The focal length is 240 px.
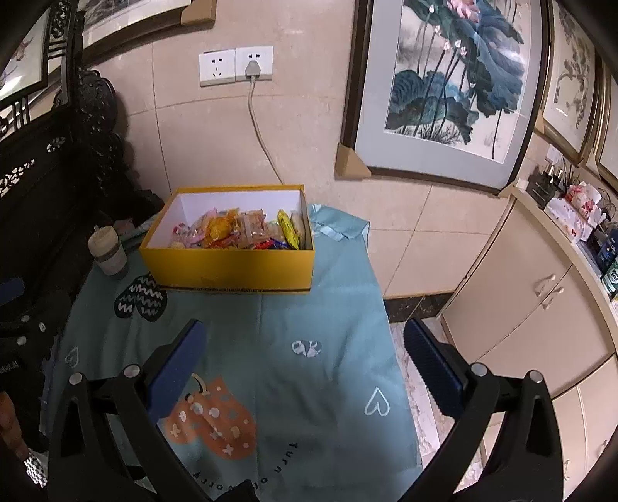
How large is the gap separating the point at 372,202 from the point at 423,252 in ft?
1.190

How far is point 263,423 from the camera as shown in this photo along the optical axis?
0.931ft

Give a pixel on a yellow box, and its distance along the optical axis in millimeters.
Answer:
(231, 266), 398 millimeters

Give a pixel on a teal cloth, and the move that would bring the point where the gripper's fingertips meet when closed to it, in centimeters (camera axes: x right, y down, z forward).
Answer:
[289, 316], offset (-3.2, 8.3, 30.2)

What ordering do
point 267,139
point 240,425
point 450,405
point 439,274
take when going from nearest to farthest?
point 450,405 → point 240,425 → point 267,139 → point 439,274

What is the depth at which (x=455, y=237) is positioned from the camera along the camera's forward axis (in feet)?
2.724

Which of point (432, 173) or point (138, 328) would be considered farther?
point (432, 173)

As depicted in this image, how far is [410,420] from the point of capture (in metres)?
0.287

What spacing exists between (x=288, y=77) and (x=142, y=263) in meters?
0.558

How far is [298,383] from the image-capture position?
33.9 centimetres

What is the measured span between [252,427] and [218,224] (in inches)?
15.60

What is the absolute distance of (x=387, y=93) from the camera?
0.439m

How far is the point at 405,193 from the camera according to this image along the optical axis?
678 mm

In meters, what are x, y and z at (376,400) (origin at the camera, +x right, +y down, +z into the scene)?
(0.113, 0.237, 0.317)

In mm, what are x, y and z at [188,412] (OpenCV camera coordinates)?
(-183, 248, 275)

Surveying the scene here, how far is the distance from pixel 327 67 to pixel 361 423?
2.280 ft

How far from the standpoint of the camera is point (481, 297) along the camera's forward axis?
915mm

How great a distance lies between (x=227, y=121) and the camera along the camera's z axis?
0.490 m

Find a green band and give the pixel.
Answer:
[108,250]

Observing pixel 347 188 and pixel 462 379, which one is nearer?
pixel 462 379
